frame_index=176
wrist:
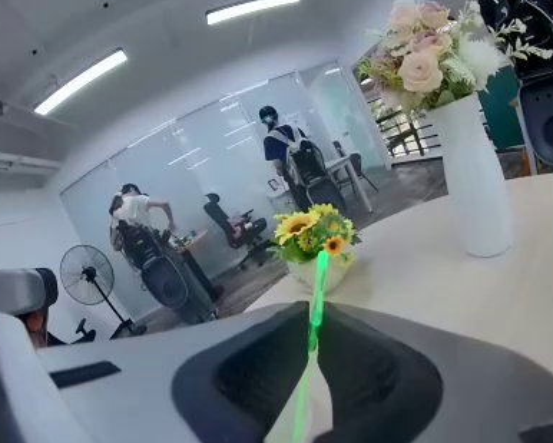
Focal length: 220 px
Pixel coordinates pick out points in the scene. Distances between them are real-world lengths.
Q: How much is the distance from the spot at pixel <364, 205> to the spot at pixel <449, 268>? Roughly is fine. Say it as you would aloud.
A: Two hundred twenty-eight centimetres
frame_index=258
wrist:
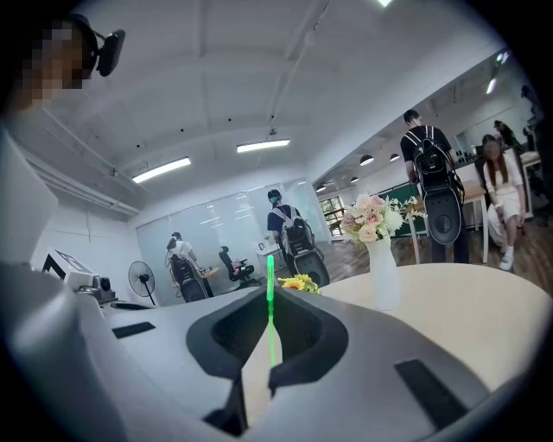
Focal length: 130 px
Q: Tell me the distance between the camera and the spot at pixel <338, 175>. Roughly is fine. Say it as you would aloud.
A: Four hundred eight centimetres
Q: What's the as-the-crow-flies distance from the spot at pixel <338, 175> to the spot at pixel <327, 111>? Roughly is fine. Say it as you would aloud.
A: Two hundred seventeen centimetres
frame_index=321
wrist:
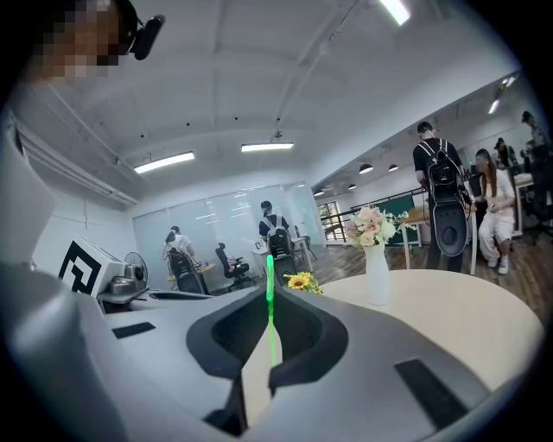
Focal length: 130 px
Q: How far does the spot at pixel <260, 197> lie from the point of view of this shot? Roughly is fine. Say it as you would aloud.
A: Three hundred forty-nine centimetres
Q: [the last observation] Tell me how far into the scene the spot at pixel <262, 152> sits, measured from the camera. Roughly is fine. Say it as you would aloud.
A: Three hundred fifty centimetres
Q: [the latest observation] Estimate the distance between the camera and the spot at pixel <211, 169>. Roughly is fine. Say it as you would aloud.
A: Three hundred thirteen centimetres
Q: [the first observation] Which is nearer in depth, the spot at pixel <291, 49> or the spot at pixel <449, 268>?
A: The spot at pixel <449, 268>
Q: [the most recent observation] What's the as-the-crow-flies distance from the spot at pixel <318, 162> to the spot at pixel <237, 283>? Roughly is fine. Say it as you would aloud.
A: Three hundred eighty-six centimetres
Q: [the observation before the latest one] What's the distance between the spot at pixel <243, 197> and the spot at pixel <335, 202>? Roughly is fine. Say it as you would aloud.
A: Three hundred one centimetres
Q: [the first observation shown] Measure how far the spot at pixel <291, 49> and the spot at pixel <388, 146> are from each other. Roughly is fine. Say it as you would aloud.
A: Two hundred forty-one centimetres
